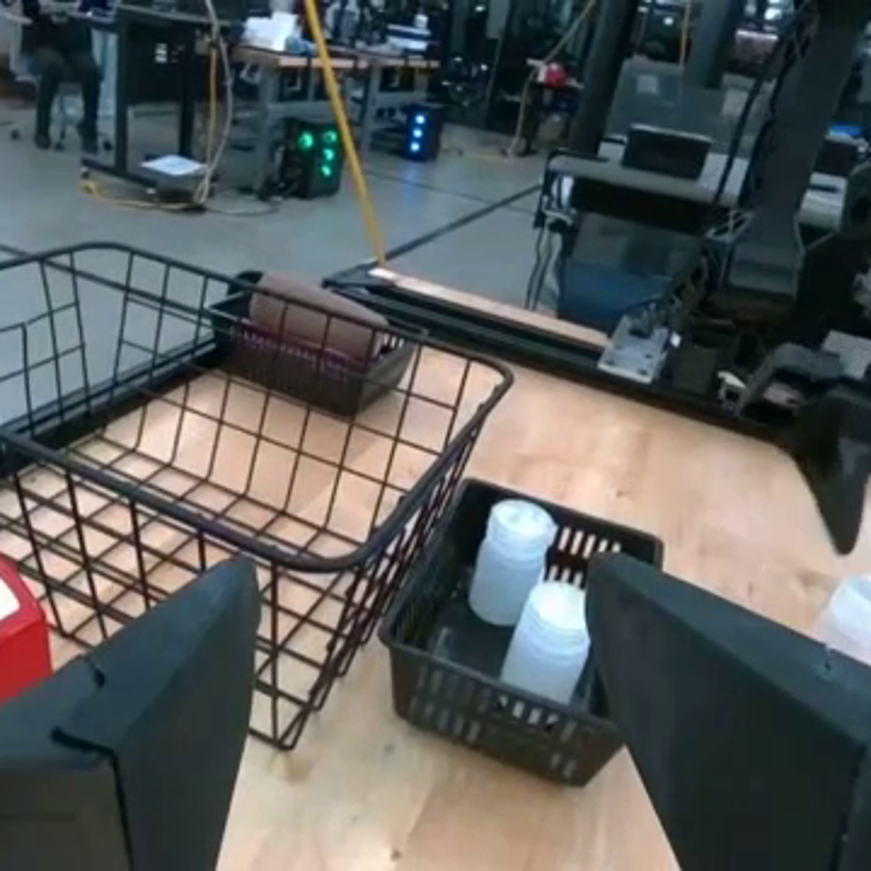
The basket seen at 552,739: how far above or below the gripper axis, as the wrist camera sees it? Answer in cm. 17 cm down
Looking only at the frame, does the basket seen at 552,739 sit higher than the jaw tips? no
